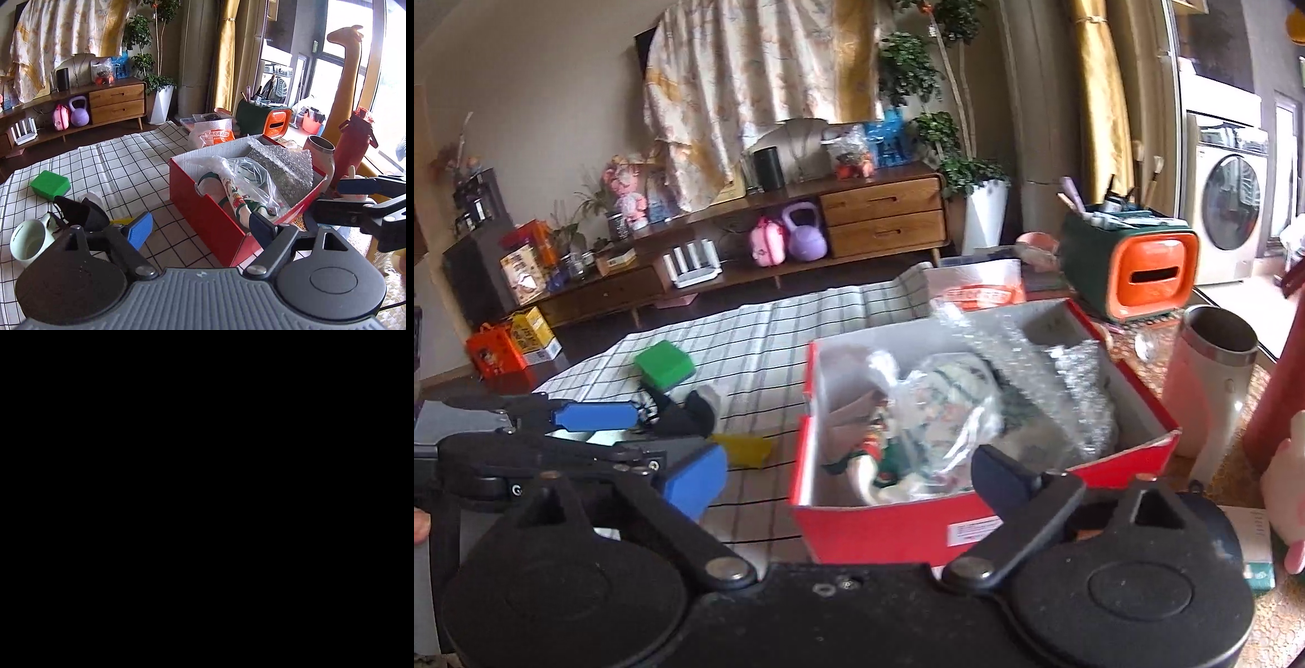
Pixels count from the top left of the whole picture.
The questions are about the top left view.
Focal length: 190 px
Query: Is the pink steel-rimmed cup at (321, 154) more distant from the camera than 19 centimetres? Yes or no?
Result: yes
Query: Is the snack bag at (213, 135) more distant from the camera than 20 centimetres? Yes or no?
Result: yes
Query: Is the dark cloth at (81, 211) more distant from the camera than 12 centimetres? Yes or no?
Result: yes
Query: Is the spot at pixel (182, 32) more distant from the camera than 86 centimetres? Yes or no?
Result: yes
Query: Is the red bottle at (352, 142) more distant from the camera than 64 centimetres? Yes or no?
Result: no
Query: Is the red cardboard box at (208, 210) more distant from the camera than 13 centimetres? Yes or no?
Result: yes
